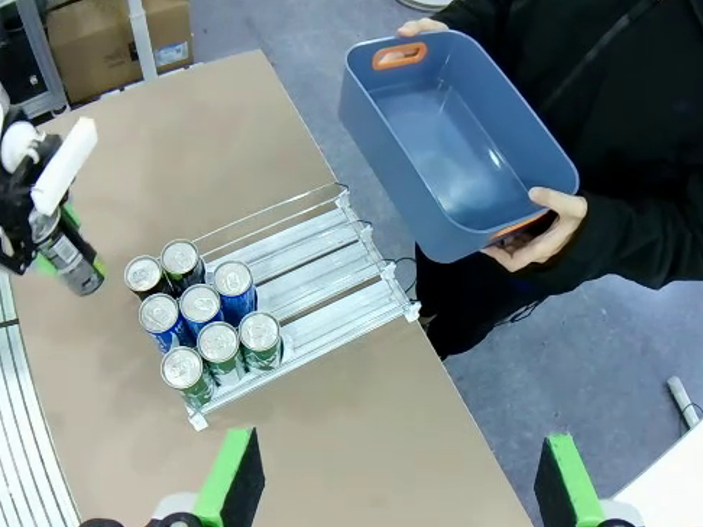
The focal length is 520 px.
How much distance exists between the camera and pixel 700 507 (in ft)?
2.339

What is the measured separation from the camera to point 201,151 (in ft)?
2.970

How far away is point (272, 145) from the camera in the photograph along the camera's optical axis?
926mm

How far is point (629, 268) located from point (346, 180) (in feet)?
4.800

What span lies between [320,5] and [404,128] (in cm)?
208.5

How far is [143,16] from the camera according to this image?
168.7 cm

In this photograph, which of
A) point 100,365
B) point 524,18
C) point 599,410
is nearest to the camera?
point 524,18

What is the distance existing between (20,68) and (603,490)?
280.8cm

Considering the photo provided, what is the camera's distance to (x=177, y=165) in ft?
2.905

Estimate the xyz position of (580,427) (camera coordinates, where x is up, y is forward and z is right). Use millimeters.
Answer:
(-586, 1677, 824)

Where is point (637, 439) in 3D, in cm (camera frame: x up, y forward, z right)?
(-65.6, 167.5, 107.8)

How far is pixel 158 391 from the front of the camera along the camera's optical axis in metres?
0.712

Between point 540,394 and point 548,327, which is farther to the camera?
point 548,327

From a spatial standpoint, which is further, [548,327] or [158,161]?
[548,327]

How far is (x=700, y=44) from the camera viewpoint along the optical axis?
0.471 meters

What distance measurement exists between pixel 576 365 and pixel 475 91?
142.7cm

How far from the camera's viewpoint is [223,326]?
24.58 inches
